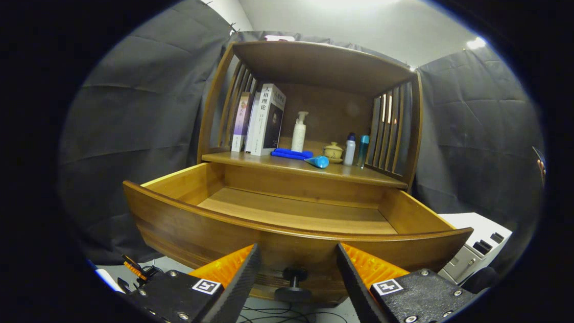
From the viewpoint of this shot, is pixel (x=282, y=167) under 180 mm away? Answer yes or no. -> no
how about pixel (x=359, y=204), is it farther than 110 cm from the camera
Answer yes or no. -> no
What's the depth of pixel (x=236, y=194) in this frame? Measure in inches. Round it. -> 17 in
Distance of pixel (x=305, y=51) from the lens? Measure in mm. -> 375 mm
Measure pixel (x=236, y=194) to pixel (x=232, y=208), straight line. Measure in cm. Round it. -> 8 cm
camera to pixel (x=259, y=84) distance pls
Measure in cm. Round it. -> 67 cm
